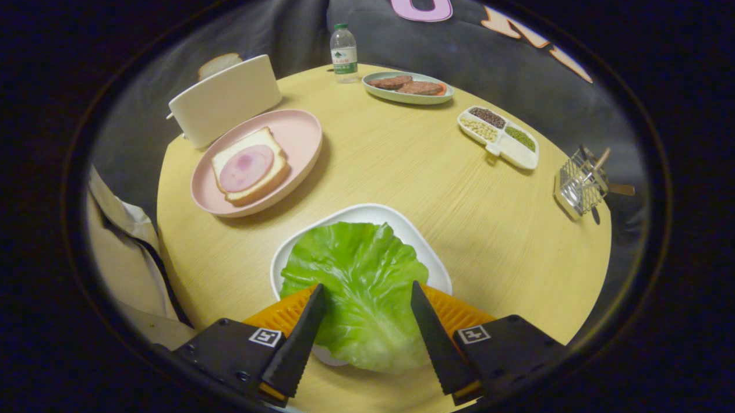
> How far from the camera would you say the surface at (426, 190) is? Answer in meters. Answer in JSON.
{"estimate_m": 0.214}
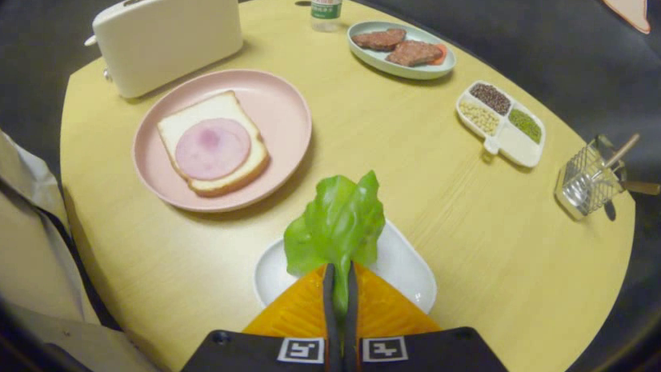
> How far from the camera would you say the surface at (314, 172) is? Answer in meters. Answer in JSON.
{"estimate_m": 0.281}
